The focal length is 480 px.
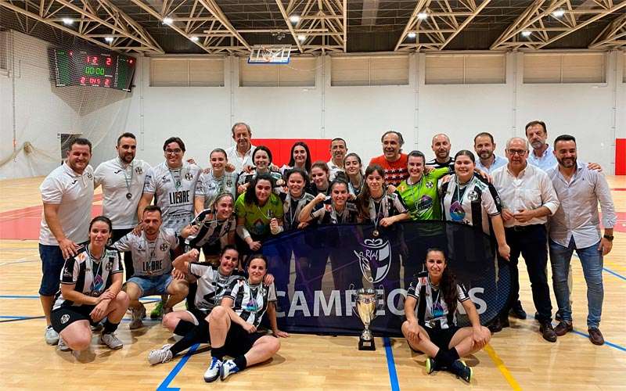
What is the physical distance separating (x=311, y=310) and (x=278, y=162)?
19.5m

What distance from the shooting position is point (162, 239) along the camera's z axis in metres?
4.91

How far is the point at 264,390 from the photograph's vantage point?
11.7 feet

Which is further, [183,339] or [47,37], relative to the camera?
[47,37]

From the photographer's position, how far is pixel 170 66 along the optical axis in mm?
24500

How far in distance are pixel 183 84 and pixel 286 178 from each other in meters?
21.2

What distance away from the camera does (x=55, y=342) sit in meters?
4.45

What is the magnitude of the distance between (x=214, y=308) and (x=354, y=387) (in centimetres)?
133

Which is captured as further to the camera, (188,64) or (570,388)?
(188,64)

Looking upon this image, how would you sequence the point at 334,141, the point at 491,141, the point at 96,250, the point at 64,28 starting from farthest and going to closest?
1. the point at 64,28
2. the point at 334,141
3. the point at 491,141
4. the point at 96,250

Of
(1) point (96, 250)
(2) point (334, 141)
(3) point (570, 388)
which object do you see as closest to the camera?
(3) point (570, 388)

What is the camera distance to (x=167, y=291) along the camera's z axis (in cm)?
488

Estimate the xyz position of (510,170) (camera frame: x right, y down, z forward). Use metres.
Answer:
(1.92, -0.24, 4.62)

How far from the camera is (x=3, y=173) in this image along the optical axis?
63.7 ft

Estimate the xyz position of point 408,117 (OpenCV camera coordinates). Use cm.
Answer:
(475, -385, 2352)

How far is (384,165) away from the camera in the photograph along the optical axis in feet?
17.7

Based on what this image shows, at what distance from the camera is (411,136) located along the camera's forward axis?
930 inches

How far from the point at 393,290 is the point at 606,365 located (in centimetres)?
186

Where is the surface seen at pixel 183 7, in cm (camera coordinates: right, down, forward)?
(-532, -773, 1952)

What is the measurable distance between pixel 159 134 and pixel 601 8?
20.8 meters

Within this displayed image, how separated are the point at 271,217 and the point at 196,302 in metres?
1.12

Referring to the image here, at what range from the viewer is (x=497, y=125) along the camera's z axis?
76.1 ft

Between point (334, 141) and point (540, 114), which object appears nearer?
point (334, 141)
